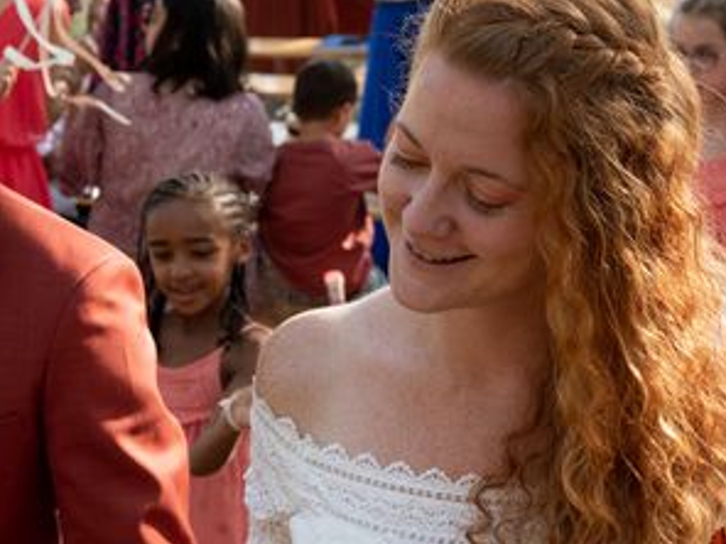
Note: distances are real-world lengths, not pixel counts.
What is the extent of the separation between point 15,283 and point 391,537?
22.8 inches

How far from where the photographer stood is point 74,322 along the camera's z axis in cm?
265

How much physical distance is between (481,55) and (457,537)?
61cm

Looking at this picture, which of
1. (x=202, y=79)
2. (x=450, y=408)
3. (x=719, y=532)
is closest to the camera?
(x=719, y=532)

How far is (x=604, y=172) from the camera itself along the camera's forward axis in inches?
93.9

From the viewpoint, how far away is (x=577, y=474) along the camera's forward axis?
2461 millimetres

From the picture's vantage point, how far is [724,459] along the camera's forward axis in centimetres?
252

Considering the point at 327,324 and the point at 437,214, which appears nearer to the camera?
the point at 437,214

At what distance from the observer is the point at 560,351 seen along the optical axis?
2488 mm

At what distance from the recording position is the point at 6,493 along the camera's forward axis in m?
2.67

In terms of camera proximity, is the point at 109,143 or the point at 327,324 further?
the point at 109,143

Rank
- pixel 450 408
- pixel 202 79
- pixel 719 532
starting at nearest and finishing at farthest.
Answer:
pixel 719 532 < pixel 450 408 < pixel 202 79

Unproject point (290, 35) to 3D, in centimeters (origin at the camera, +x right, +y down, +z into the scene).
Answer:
(-46, -149, 1308)

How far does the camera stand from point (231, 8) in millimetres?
6596

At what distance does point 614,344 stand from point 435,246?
257 mm

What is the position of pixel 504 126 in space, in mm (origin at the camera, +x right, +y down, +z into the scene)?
(161, -167, 2374)

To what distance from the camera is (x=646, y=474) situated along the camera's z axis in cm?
246

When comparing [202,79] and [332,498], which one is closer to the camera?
[332,498]

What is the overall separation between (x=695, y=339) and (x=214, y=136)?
4119mm

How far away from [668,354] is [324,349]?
50 cm

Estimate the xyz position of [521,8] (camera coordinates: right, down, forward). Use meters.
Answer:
(0.18, -0.31, 2.42)

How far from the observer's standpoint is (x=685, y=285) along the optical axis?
253cm

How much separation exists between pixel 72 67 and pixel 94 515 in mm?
4743
